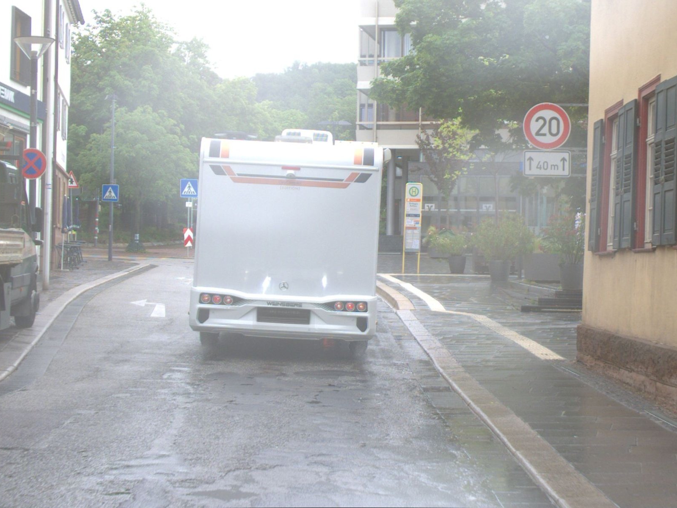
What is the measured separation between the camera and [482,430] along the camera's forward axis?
11.6m

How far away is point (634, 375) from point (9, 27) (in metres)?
23.1

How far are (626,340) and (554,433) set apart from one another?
4.36 metres

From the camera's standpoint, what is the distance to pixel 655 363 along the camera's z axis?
13.7 m

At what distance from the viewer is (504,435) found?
11.3 m

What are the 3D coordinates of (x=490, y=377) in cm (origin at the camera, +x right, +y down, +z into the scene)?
(167, 135, 1589)

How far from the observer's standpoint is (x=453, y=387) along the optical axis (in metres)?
15.2

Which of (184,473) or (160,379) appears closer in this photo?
(184,473)

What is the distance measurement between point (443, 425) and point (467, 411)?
1304mm

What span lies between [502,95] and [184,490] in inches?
775

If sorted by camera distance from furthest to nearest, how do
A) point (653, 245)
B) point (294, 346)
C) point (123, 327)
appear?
point (123, 327) → point (294, 346) → point (653, 245)

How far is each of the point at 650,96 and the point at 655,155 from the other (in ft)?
2.10

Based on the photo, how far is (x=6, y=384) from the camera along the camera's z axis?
1399 cm

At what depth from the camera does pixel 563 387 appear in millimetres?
14390

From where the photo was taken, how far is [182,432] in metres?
10.9

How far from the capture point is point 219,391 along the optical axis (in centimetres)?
1375

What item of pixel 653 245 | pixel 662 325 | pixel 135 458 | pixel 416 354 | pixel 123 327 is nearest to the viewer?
pixel 135 458

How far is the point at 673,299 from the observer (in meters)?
13.2

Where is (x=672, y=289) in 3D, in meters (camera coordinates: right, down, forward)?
(3.06, 0.32, 13.26)

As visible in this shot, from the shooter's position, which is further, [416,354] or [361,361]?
[416,354]

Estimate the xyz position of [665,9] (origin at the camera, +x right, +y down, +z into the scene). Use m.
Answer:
(3.18, -2.37, 14.10)

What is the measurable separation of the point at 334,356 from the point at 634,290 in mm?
3908

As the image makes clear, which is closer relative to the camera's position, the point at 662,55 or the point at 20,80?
the point at 662,55
